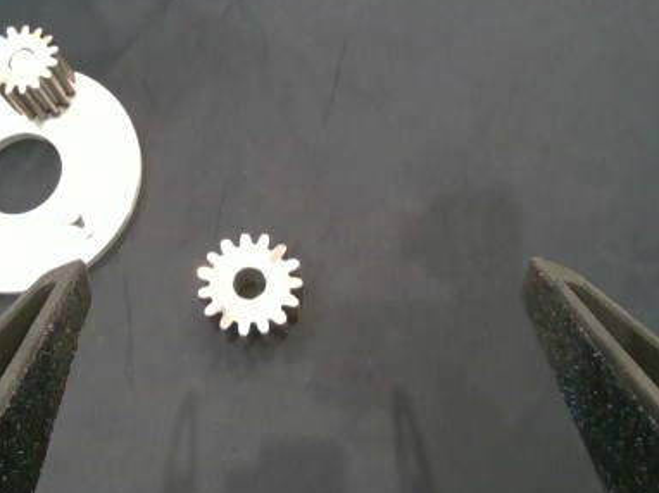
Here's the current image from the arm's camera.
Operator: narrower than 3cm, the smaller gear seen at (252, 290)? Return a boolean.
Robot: False
